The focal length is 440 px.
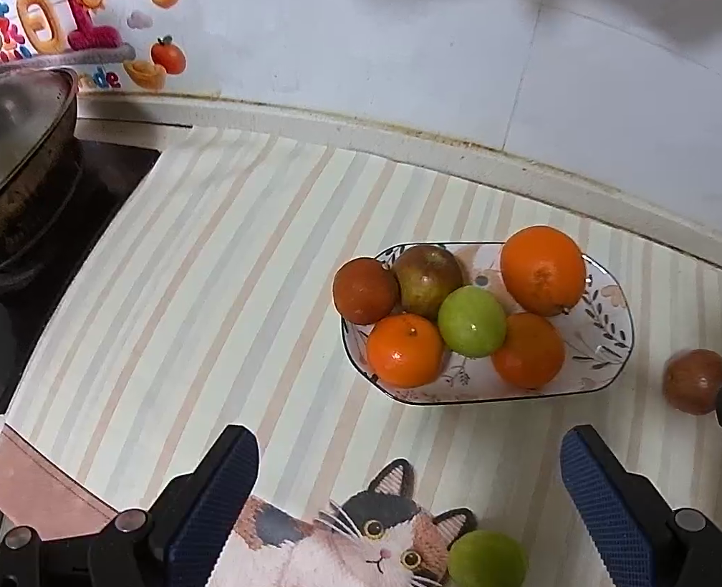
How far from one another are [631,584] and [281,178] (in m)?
0.51

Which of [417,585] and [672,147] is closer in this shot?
[417,585]

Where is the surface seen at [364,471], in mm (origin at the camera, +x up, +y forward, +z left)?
(-147, 341, -1)

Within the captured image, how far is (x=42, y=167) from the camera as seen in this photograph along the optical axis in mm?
379

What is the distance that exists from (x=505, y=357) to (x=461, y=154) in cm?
24.9

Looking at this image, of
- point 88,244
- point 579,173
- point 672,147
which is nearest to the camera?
point 672,147

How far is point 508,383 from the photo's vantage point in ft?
1.17

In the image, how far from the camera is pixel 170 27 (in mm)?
442

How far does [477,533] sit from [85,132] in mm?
781

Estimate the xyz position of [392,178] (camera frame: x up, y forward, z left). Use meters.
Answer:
(0.135, 0.500, -0.036)

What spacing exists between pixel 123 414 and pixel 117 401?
0.02 m

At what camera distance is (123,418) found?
369mm

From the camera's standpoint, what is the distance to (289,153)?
0.53 m

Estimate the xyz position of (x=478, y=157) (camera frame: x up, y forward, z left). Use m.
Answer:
(0.154, 0.463, -0.129)

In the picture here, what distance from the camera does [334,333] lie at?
405mm

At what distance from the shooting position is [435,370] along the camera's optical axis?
34.2cm

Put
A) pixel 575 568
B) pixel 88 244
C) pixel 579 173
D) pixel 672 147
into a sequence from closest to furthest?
pixel 575 568 → pixel 672 147 → pixel 579 173 → pixel 88 244

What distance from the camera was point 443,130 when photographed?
464 mm

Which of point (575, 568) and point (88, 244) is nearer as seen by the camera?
point (575, 568)

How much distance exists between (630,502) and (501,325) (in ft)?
0.85

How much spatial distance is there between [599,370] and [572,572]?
0.19m

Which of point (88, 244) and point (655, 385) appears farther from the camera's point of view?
point (88, 244)

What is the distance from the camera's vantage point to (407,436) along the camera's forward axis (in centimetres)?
35.4
